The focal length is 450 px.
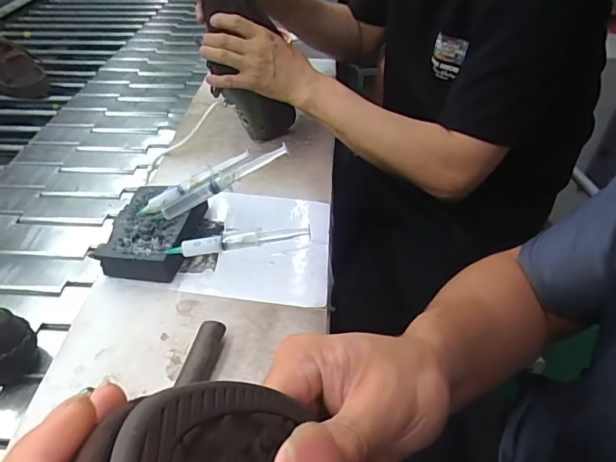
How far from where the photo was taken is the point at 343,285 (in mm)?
848

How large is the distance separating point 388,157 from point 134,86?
664mm

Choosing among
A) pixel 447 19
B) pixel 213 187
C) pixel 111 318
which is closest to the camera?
pixel 111 318

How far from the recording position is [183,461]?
0.129 meters

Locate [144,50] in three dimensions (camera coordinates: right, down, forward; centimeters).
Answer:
(-41.1, -45.3, 113.9)

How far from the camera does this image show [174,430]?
131 mm

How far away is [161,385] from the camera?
400 mm

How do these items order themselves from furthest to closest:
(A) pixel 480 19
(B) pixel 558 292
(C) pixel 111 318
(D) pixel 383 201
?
(D) pixel 383 201 → (A) pixel 480 19 → (C) pixel 111 318 → (B) pixel 558 292

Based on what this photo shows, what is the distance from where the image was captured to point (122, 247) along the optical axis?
1.571 feet

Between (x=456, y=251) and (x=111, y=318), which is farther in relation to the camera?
(x=456, y=251)

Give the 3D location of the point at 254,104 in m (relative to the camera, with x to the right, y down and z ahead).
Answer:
(-0.076, -0.181, 0.648)

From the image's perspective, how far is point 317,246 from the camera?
20.73 inches

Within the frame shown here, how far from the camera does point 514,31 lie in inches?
20.70

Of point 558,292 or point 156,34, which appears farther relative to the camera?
point 156,34

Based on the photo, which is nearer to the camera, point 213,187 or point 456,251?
point 213,187

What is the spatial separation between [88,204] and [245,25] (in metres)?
0.348

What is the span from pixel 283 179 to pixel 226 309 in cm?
23.1

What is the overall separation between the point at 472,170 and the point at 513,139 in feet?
0.375

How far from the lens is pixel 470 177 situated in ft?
1.910

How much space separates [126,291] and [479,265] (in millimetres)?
358

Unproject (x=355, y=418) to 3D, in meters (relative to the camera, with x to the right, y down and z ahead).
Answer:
(0.021, 0.080, 0.194)

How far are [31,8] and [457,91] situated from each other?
1.473m

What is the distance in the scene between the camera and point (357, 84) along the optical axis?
230.4 centimetres
